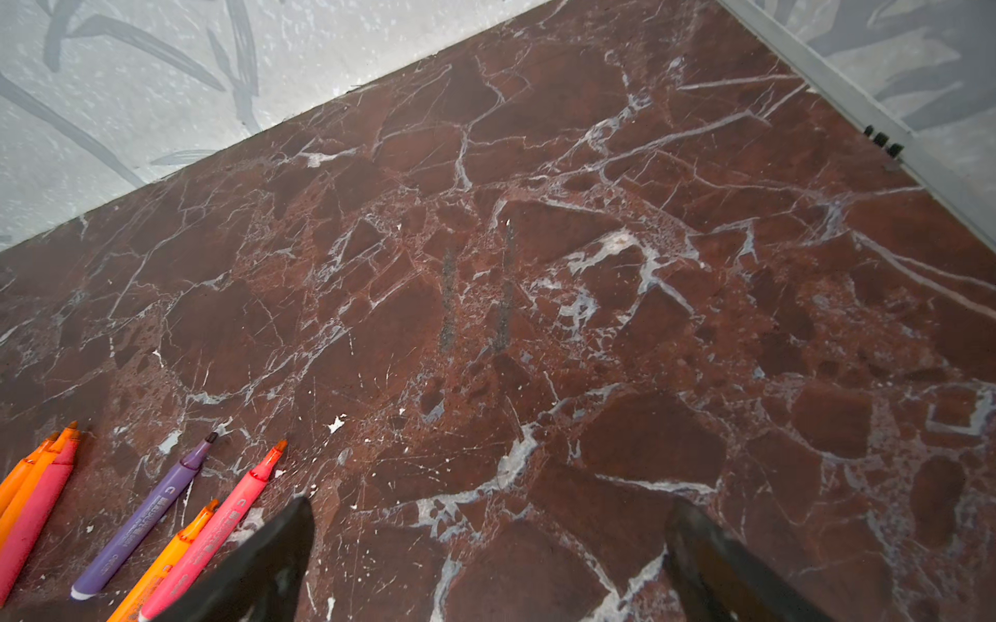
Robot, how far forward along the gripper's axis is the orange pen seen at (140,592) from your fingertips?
67 mm
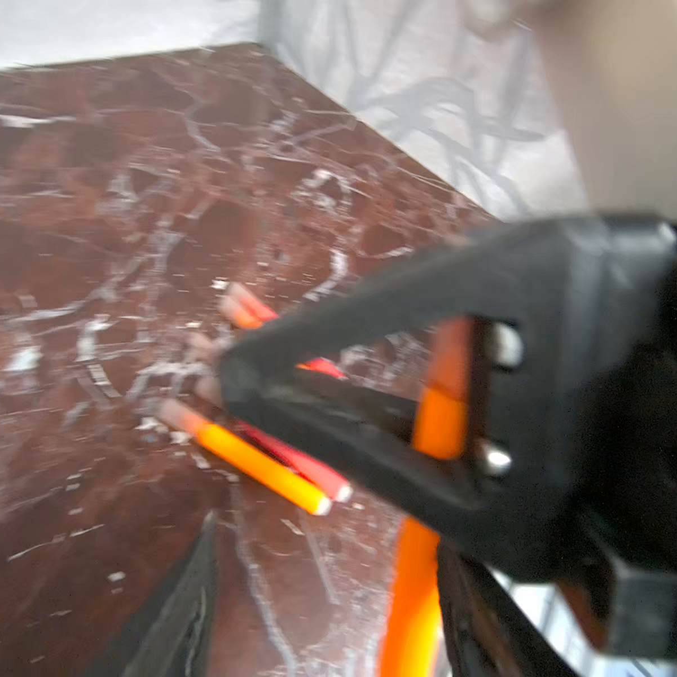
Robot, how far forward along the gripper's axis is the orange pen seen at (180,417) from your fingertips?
159 mm
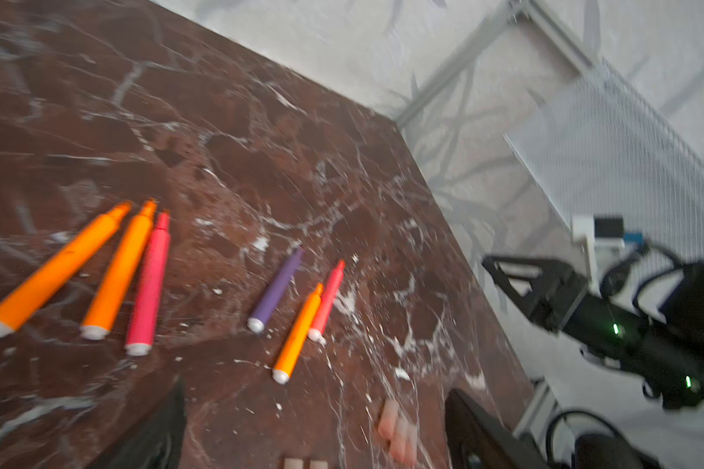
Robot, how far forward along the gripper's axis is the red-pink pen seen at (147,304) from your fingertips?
119 mm
